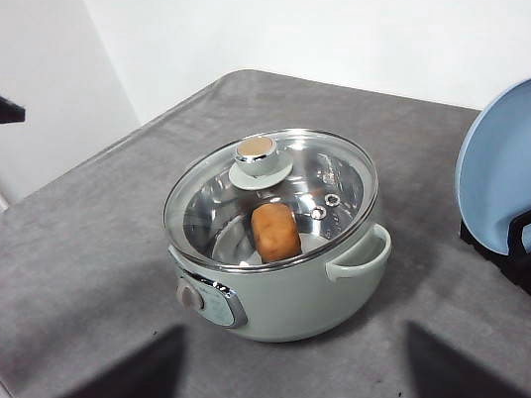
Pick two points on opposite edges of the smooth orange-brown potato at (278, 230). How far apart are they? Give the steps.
Actual size ≈ 4.9 cm
Opposite edges: (254, 236), (295, 226)
Size in the image = √((295 - 254)² + (236 - 226)²) = 42 px
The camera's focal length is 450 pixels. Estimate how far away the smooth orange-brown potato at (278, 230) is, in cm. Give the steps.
Depth = focal length · actual size / size in the image = 450 · 4.9 / 42 = 52.5 cm
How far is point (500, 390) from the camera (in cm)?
8.7
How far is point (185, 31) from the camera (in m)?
1.177
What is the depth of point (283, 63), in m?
1.026
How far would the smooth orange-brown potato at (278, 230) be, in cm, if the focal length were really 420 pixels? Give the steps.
Depth = focal length · actual size / size in the image = 420 · 4.9 / 42 = 49.0 cm
